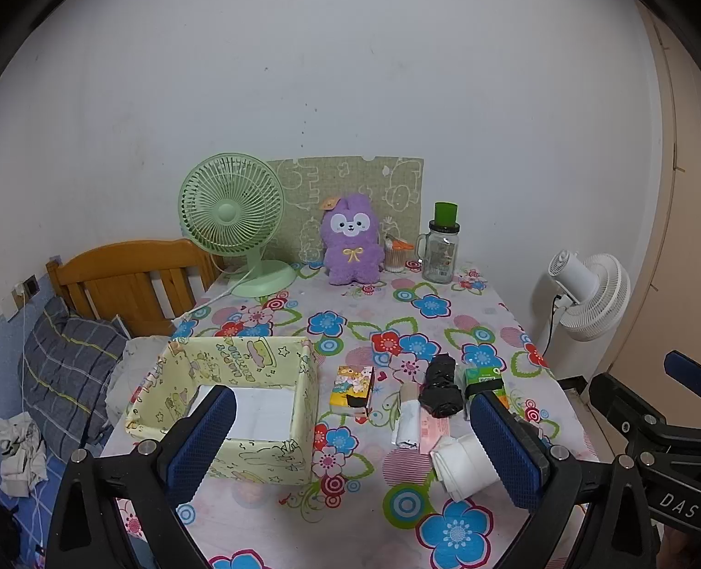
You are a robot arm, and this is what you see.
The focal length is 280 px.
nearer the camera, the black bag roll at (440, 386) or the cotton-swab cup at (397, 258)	black bag roll
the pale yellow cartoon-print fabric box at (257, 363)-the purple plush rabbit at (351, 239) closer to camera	pale yellow cartoon-print fabric box
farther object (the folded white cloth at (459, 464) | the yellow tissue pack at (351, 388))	yellow tissue pack
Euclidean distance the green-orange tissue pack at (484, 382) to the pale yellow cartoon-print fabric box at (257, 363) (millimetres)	313
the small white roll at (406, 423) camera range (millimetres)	315
